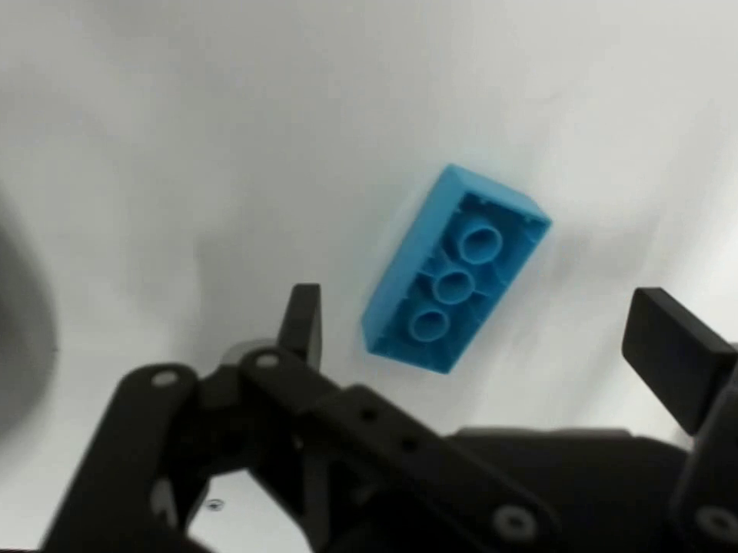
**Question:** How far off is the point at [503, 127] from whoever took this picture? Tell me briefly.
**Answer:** The camera is separated from the point at [503, 127] by 181 millimeters.

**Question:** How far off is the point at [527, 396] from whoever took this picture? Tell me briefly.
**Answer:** The camera is separated from the point at [527, 396] by 249 millimeters.

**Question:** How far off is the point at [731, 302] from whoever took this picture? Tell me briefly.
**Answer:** The camera is separated from the point at [731, 302] by 236 millimeters.

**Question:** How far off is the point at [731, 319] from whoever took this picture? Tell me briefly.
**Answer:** The camera is separated from the point at [731, 319] by 241 millimeters.

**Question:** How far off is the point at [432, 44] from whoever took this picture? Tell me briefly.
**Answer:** The camera is separated from the point at [432, 44] by 165 millimeters.

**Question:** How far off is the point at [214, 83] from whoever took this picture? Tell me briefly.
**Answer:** The camera is separated from the point at [214, 83] by 162 millimeters.

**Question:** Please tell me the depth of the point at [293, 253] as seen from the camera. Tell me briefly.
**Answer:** The point at [293, 253] sits 195 millimeters from the camera.

